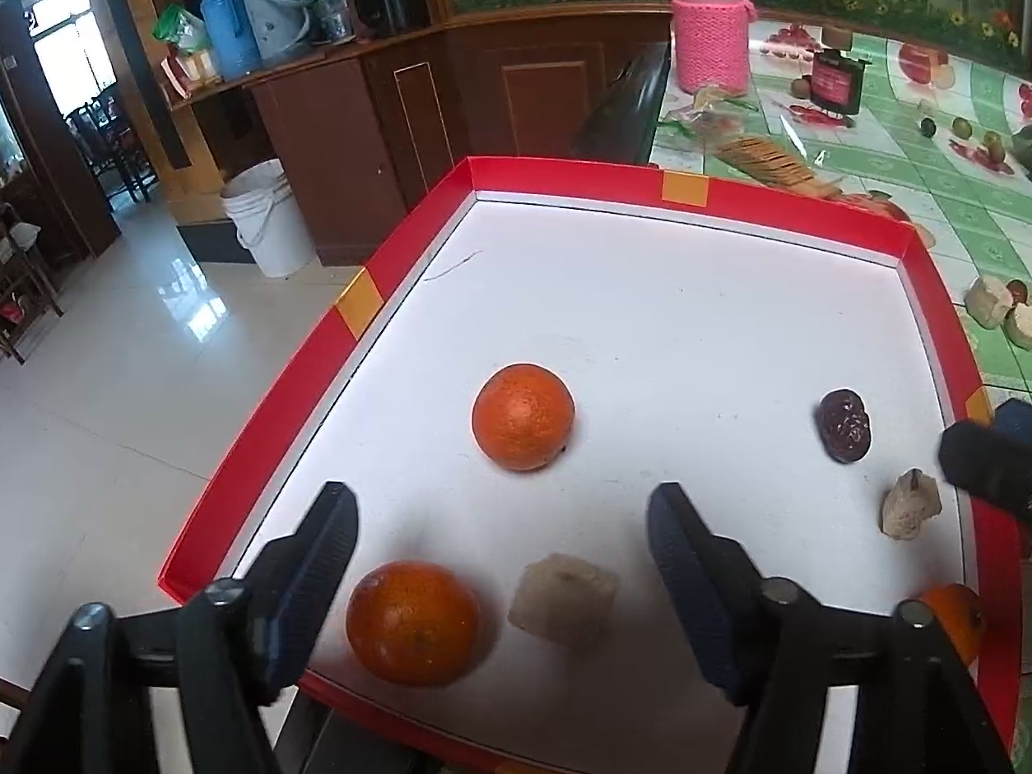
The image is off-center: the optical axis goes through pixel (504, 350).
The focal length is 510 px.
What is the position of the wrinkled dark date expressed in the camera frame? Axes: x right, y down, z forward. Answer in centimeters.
(11.6, 2.3, 14.4)

